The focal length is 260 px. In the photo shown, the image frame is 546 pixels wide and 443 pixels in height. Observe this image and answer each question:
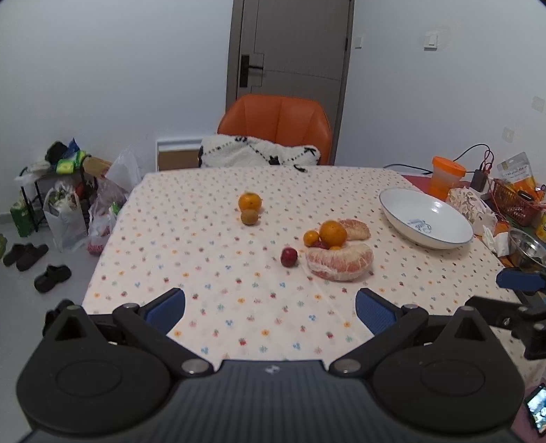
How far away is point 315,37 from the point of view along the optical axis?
1.430 metres

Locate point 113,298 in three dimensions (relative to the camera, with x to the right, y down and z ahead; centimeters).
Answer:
(-17.7, 8.5, 24.1)

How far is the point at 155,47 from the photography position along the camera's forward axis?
4.028ft

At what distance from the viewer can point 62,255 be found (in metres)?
1.238

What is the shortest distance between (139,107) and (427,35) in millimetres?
1706

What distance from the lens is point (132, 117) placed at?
141.4 centimetres

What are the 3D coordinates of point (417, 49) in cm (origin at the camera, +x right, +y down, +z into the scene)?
(73.4, -88.1, 95.1)

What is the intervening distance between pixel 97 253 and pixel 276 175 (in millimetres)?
1294

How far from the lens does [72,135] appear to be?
131.7cm

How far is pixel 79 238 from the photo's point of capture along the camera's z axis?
1.315m

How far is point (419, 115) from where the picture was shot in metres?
1.065

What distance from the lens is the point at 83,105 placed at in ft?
4.101

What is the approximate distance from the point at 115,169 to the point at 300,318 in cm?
151.1

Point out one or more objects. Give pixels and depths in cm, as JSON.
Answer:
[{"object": "fruits", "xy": [339, 262], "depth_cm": 29.7}]

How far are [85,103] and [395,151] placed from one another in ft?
6.398

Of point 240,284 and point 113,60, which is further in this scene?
point 113,60

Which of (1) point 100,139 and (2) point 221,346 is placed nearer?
(2) point 221,346

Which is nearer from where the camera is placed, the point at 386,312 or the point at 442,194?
the point at 386,312
